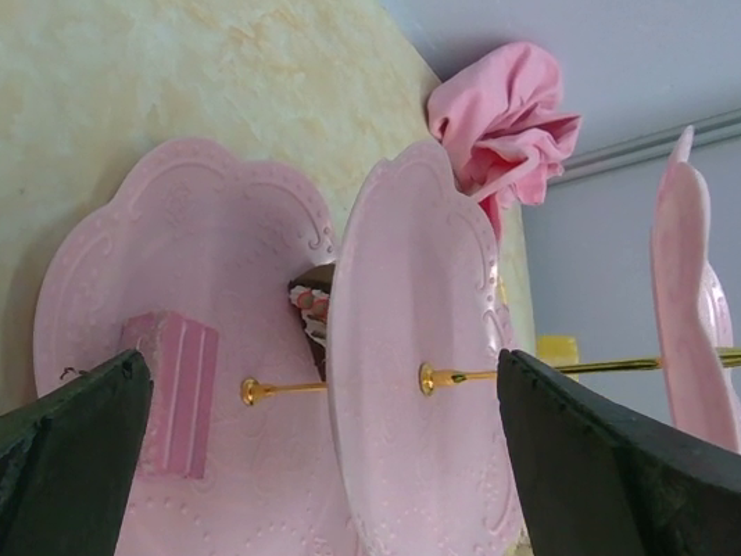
Of the pink cake slice at (175, 341) and the brown cake slice at (310, 289), the fingertips are closer to the pink cake slice.
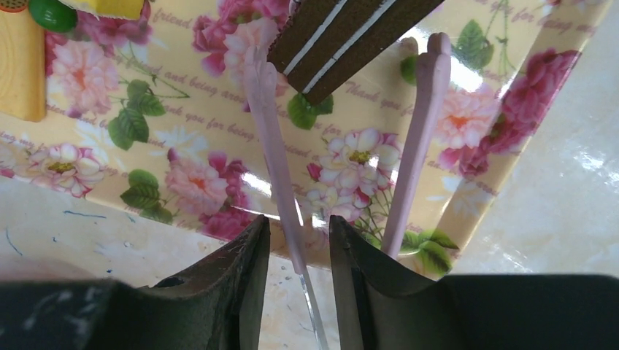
Of the chocolate cake slice at (338, 32) and the yellow snack at (22, 39), the fingertips are closer to the chocolate cake slice.
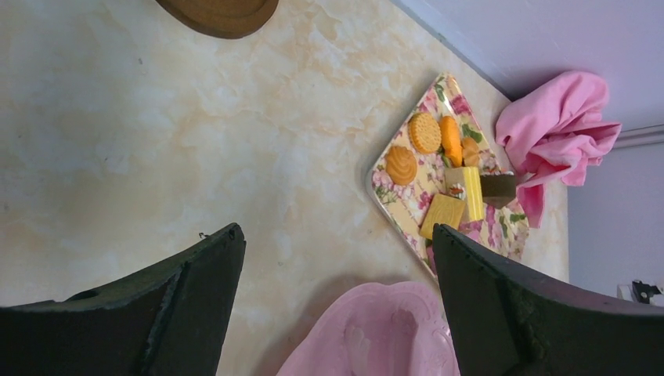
Of the yellow cake slice at (445, 207) and the swirl cookie at (399, 158), the fingertips are closer to the swirl cookie.
